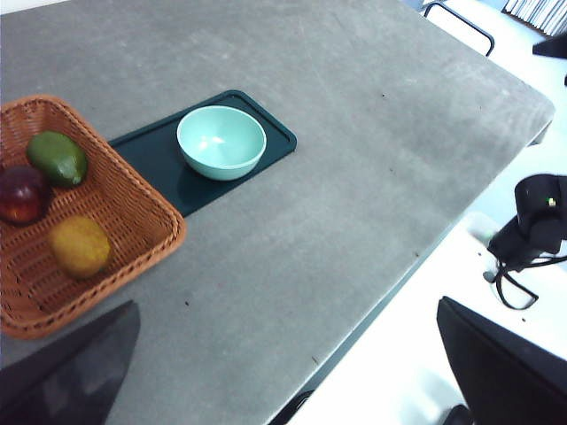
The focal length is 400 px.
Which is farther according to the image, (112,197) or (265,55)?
(265,55)

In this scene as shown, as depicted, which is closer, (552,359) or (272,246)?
(552,359)

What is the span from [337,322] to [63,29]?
0.672 meters

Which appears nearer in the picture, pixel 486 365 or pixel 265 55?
pixel 486 365

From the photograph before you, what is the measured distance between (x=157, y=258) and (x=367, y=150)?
402mm

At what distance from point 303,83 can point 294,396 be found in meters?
0.543

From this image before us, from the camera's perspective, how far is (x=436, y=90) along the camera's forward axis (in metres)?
0.831

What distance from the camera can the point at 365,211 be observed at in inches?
23.58

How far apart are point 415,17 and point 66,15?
77.6cm

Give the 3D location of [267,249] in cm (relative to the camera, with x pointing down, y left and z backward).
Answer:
(4.7, 2.9, -52.5)

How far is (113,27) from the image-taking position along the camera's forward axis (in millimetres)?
732

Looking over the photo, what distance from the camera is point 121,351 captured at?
11.0 centimetres

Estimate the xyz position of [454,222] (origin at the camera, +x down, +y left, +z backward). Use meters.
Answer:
(0.015, -0.254, -0.623)

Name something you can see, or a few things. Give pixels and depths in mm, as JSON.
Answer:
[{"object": "yellowish fruit", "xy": [58, 158], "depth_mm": 469}, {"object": "plate", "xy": [151, 156], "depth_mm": 575}, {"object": "mint-teal bowl", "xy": [222, 142], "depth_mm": 605}]

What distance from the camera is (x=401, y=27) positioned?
3.143ft

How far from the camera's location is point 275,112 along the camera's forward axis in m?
0.689

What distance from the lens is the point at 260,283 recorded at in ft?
1.624

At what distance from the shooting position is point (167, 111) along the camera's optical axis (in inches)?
25.10
